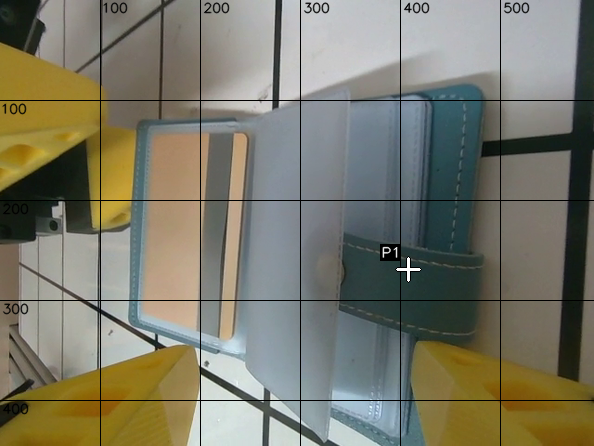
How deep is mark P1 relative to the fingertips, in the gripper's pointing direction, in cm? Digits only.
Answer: 1.0
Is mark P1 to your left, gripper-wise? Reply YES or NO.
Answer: NO
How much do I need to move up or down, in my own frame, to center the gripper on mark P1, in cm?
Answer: up: 2.1
